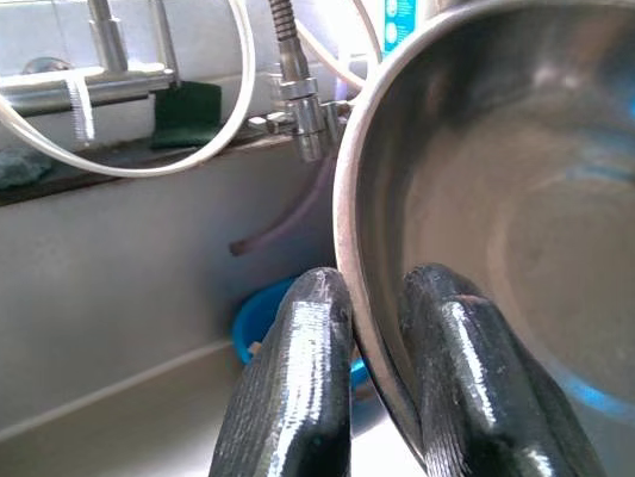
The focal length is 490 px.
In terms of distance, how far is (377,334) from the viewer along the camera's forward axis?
91 mm

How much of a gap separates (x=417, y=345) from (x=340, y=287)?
0.017 metres

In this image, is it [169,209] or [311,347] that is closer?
[311,347]

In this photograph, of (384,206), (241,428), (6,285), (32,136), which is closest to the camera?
(241,428)

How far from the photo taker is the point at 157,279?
477 millimetres

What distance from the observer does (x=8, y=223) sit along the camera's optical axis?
38.8 cm

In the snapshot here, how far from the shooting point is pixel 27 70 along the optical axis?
403 millimetres

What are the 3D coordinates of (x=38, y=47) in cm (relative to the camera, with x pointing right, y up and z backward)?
(-23.0, 15.8, -40.5)

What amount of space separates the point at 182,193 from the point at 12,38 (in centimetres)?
17.8

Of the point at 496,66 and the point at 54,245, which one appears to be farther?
the point at 54,245

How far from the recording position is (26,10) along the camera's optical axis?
396mm

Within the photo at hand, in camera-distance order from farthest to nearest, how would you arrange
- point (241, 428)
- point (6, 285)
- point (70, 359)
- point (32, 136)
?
point (70, 359) → point (6, 285) → point (32, 136) → point (241, 428)

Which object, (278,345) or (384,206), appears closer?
(278,345)

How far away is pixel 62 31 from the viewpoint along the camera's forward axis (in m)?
0.408

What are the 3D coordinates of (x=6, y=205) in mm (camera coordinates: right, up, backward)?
(-243, 25, -381)

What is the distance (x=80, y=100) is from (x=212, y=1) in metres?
0.176

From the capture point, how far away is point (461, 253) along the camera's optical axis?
5.93 inches

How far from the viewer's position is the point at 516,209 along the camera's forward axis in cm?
16.4

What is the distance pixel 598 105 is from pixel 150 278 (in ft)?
1.354

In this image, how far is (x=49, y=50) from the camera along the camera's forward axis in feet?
1.341

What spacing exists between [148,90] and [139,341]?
0.250 m

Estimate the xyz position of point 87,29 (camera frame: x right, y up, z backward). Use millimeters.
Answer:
(-194, 176, -412)

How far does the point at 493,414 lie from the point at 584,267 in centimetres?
11.9
